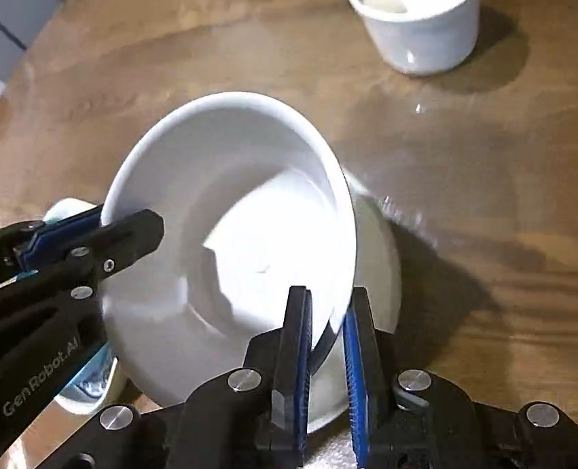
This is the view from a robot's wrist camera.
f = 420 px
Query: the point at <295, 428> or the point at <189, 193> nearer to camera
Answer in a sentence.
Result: Between the point at <295, 428> and the point at <189, 193>, the one that comes first in depth is the point at <295, 428>.
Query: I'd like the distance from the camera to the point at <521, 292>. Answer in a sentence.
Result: The point at <521, 292> appears at a camera distance of 7.4 inches.
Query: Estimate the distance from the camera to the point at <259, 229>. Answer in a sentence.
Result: The range from the camera to the point at <259, 229> is 6.7 inches.
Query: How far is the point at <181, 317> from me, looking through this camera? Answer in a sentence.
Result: The distance from the camera to the point at <181, 317> is 6.9 inches.
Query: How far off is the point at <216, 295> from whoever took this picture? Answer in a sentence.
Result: The distance between the lens and the point at <216, 295> is 7.0 inches.
